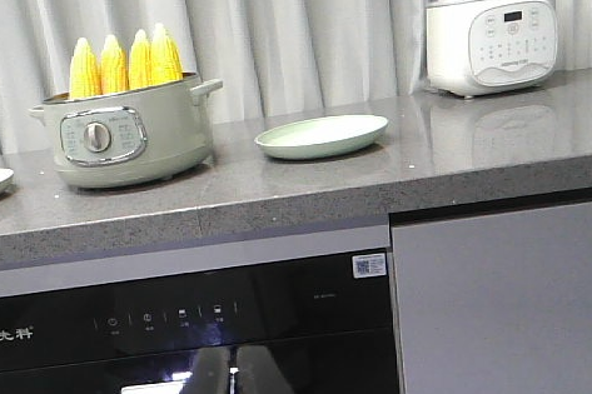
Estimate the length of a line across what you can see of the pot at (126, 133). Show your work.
True span ~ 22.4 cm
Edges: (52, 146), (206, 120)
Span in pixels = sqrt((206 - 52)**2 + (146 - 120)**2) = 156 px
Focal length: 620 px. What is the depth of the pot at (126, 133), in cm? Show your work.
Distance = focal length * true span / span in pixels = 620 * 22.4 / 156 = 89.0 cm
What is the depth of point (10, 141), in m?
1.405
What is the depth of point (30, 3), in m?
1.306
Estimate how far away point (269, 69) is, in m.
1.322
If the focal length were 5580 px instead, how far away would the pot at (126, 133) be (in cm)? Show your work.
Distance = focal length * true span / span in pixels = 5580 * 22.4 / 156 = 801.2 cm
